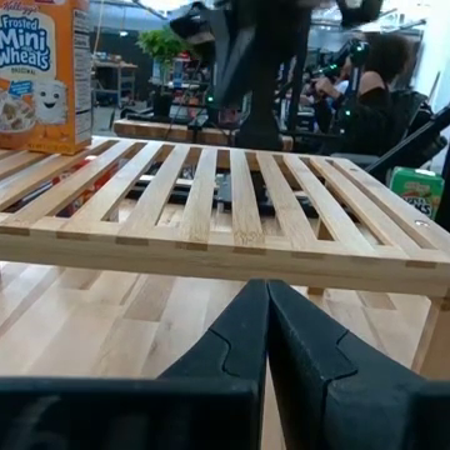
If the end effector wanted to touch the orange box @ [31, 50], how should it shift along each of its own axes? (Unit: cm) No need to be exact.
left by 16 cm, up by 8 cm and forward by 22 cm
